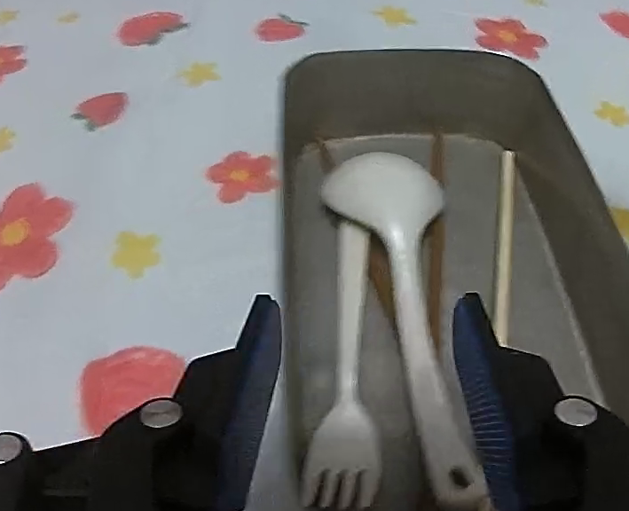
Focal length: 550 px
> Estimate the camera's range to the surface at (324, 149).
27.6 cm.
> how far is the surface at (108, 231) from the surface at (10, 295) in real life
5.9 cm.
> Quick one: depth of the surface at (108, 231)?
25.0 cm.
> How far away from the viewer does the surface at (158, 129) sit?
29.3 cm.
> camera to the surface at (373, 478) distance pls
17.4 cm.
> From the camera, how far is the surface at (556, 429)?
7.4 cm.
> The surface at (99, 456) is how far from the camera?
7.4 cm.
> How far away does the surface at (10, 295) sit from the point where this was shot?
22.8 cm.
